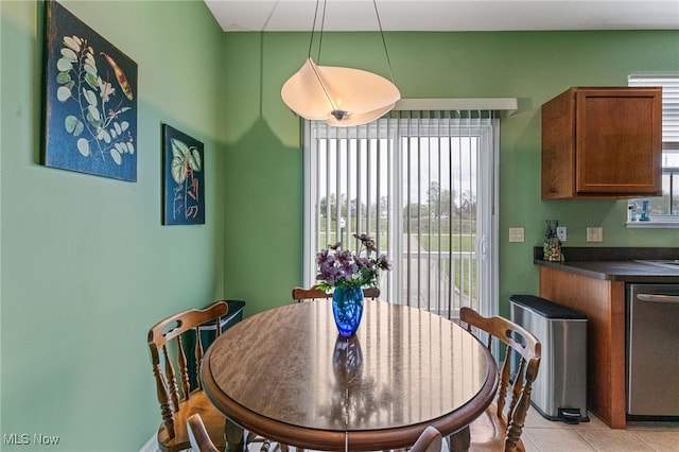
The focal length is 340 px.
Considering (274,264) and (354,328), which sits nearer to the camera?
(354,328)

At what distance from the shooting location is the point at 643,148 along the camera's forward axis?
246cm

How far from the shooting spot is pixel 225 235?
2957 millimetres

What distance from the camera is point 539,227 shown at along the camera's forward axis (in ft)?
9.47

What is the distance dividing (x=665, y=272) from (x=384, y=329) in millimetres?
2031

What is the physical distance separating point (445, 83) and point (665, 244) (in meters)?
2.28

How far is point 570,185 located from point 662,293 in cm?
88

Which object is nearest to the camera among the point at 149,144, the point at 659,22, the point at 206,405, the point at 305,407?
the point at 305,407

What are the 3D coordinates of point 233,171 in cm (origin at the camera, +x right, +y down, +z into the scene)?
(-92, -48, 295)

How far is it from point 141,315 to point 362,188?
182 centimetres

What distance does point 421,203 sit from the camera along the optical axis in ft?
9.33

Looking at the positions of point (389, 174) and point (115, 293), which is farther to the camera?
point (389, 174)

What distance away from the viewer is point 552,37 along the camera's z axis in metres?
2.88

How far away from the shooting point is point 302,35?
114 inches

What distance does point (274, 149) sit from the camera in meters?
2.93

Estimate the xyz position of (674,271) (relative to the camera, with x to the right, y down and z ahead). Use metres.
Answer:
(2.21, 0.30, 2.23)

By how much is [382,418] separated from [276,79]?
111 inches

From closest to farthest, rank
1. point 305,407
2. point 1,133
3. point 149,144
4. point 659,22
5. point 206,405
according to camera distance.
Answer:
1. point 305,407
2. point 1,133
3. point 206,405
4. point 149,144
5. point 659,22

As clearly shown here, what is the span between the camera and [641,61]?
113 inches

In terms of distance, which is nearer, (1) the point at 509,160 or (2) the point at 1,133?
(2) the point at 1,133

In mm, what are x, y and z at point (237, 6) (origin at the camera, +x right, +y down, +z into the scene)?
(-775, -1658, 2555)

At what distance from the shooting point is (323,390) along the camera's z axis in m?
0.94

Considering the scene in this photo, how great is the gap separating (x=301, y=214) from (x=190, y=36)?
4.97 feet
